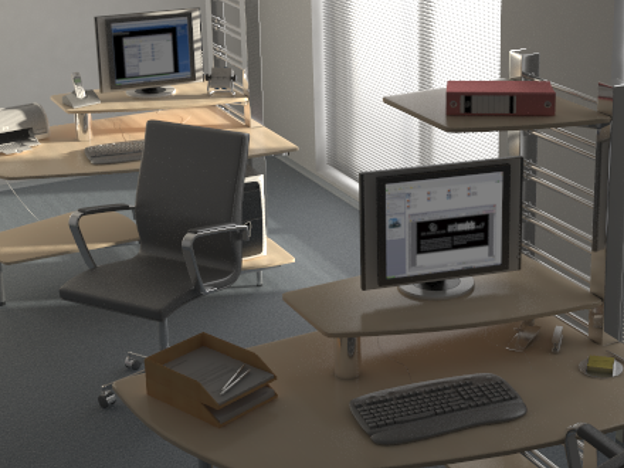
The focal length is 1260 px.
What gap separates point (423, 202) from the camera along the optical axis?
378cm

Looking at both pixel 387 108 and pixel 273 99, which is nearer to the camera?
pixel 387 108

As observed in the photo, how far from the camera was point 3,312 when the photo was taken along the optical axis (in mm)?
6074

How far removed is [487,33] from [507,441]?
2863mm

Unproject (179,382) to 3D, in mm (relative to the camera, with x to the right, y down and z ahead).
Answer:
(-367, 411, 3589)

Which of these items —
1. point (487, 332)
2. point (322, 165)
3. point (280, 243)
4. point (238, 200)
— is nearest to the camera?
point (487, 332)

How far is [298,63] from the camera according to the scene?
769cm

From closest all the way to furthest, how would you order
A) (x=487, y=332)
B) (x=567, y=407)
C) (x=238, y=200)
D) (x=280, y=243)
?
(x=567, y=407), (x=487, y=332), (x=238, y=200), (x=280, y=243)

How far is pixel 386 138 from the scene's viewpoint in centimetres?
695

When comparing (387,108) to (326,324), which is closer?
(326,324)

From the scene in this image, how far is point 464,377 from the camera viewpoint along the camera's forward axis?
3684 millimetres

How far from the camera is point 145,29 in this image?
6.13 metres

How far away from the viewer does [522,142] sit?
4.09m

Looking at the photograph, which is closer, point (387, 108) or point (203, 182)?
point (203, 182)

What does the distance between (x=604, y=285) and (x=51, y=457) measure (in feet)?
7.31

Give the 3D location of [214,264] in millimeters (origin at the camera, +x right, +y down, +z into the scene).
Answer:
(-393, 121, 5195)

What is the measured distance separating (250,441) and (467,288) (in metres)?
0.89

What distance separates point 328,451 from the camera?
3381 millimetres

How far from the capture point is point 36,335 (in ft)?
19.1

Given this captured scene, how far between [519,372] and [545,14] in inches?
81.1

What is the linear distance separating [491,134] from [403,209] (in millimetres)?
2323

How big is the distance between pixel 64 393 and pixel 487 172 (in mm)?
2316

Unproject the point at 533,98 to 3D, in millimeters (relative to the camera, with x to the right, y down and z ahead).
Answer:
(648, -395, 3622)
